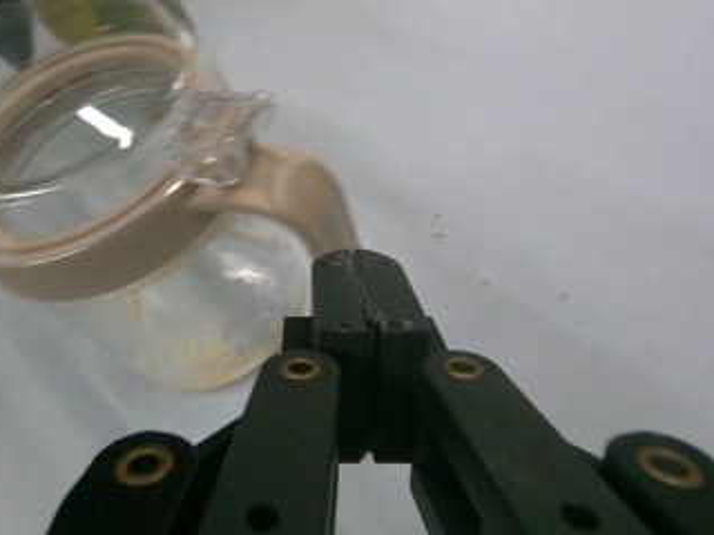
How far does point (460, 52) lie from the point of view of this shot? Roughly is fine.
about 25 centimetres

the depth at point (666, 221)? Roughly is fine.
about 18 centimetres

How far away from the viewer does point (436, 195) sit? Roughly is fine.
about 21 centimetres

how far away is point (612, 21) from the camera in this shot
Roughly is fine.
about 24 centimetres

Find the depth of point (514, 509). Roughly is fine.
about 5 centimetres

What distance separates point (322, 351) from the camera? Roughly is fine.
about 8 centimetres

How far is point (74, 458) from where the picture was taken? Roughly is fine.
about 17 centimetres

